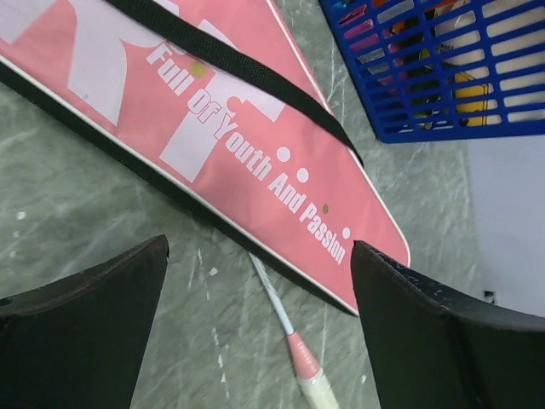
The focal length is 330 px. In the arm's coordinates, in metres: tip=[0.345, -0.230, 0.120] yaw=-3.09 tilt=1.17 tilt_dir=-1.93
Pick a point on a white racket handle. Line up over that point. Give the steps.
White racket handle: pixel (317, 388)
Where the gripper would land: (156, 245)
Gap right in the image: about 0.145 m
Gap up in the image: about -0.124 m
Image right, in the arm's axes = (cos(yaw), sin(yaw)) = (cos(-3.09), sin(-3.09)) = (-0.999, -0.052)
Image up, in the arm's axes = (-sin(yaw), cos(yaw)) = (0.052, -0.999)
Move = gap right * image right + gap up * image up = 0.145 * (-0.999, -0.052) + (-0.124) * (0.052, -0.999) = (-0.151, 0.116) m
Target = tip + move = (0.345, -0.230) + (-0.151, 0.116) = (0.194, -0.114) m
Length of the move = sqrt((-0.151)^2 + 0.116^2) = 0.190 m
Already lined up (within 0.02 m)? 0.190 >= 0.02, so no
